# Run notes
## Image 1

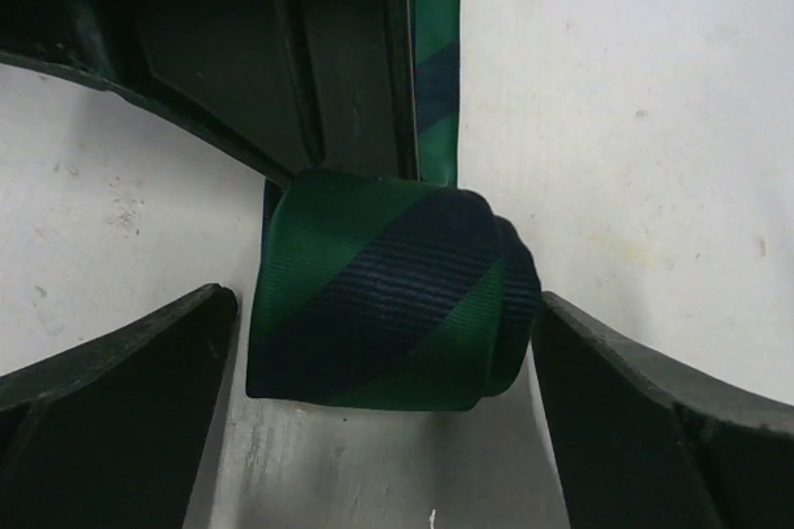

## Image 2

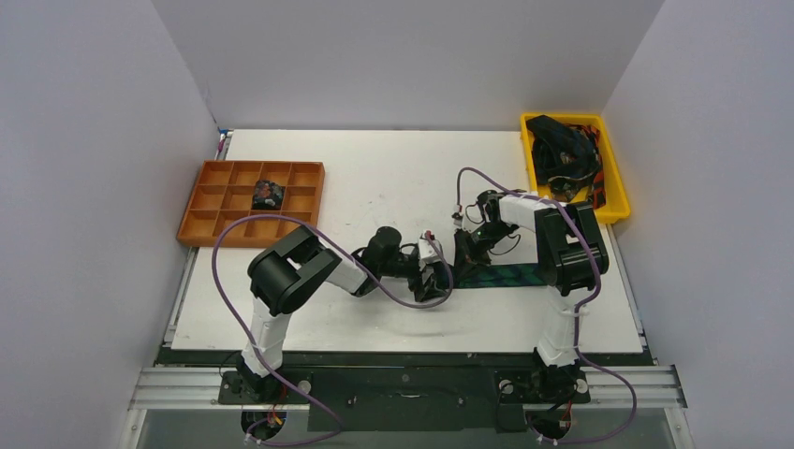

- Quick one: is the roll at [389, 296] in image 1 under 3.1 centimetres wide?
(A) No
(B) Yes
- A
